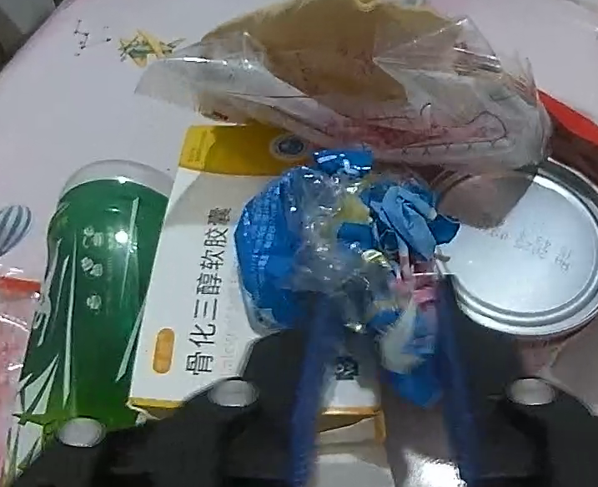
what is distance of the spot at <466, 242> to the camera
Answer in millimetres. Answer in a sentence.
The depth is 139 mm.
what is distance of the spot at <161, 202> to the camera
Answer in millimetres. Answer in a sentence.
The depth is 201 mm.
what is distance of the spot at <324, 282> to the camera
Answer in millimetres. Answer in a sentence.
The depth is 120 mm.
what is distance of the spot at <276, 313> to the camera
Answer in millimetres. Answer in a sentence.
The depth is 130 mm.
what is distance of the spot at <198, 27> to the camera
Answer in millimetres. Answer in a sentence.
The depth is 406 mm.
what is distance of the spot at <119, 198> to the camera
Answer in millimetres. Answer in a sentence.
The depth is 197 mm.
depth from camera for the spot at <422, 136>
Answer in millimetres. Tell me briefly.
Roughly 151 mm from the viewpoint.
